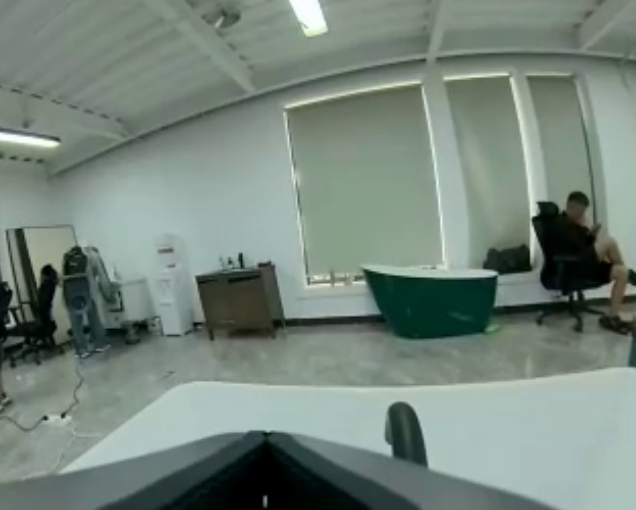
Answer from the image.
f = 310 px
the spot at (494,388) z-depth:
0.83 meters.
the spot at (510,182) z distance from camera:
3.26 meters.
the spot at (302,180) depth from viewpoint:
3.79 meters.
